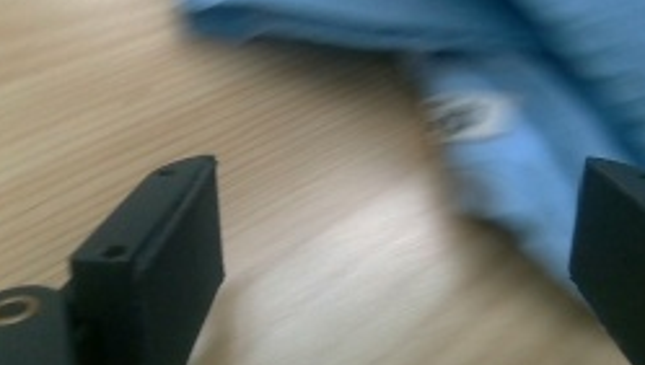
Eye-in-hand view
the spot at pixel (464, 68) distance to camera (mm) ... 151
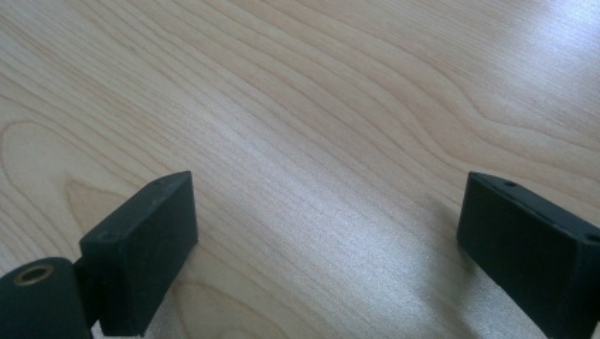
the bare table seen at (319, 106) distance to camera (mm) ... 127
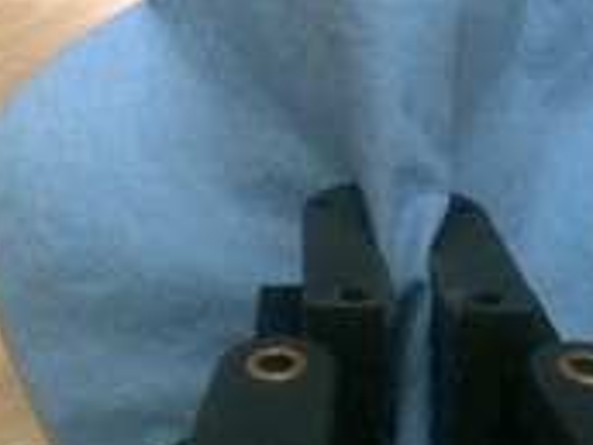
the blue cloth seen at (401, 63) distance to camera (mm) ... 96
